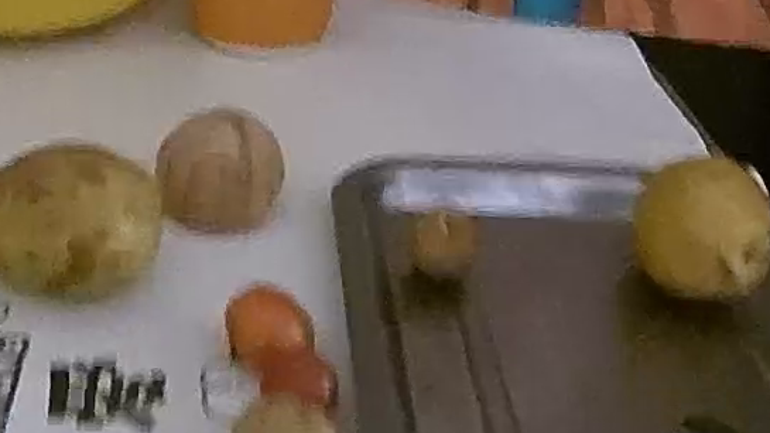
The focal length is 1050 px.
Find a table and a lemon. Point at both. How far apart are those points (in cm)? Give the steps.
Table: at (462, 82), depth ≈ 57.4 cm
Lemon: at (702, 227), depth ≈ 36.6 cm
Offset in the image plane ≈ 9.3 cm
Depth offset = 57.4 − 36.6 = 20.8 cm
Total distance = √(offset in the image plane² + depth offset²) = √(9.3² + 20.8²) = 22.8 cm
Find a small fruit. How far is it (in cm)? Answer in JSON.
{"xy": [441, 245], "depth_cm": 38.5}
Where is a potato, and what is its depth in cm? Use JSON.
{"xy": [55, 238], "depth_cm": 33.3}
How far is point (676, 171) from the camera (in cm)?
38.4
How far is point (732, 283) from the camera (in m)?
0.36
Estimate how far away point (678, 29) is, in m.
0.97
